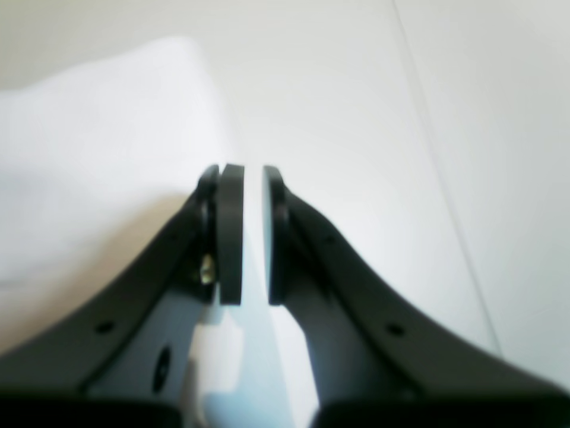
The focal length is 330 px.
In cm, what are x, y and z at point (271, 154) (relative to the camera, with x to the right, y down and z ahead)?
(-1.0, -4.1, 22.8)

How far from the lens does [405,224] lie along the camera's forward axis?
0.812 feet

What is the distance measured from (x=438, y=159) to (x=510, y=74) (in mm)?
138

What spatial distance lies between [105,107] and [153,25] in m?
0.077

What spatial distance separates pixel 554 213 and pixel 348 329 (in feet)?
1.038

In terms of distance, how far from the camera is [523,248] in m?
0.276

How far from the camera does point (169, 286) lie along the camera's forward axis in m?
0.067

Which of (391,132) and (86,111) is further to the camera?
(391,132)

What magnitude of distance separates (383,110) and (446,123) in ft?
0.191

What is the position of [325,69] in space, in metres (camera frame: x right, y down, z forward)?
(0.031, -0.115, 0.263)

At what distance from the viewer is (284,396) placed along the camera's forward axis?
0.612 ft

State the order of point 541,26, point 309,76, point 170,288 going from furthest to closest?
point 541,26, point 309,76, point 170,288

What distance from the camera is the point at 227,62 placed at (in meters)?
0.237

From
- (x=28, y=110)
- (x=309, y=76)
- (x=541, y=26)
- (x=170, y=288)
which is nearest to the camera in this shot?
(x=170, y=288)

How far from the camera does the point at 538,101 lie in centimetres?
33.0

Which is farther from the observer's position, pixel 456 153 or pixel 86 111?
pixel 456 153

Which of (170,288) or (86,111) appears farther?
(86,111)

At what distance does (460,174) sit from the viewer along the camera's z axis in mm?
276

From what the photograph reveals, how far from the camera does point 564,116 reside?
13.19 inches

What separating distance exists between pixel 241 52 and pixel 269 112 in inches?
2.08

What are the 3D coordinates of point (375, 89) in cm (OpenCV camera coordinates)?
(7.2, -10.1, 27.4)

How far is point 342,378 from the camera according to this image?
6.8 centimetres

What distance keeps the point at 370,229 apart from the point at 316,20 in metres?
0.178
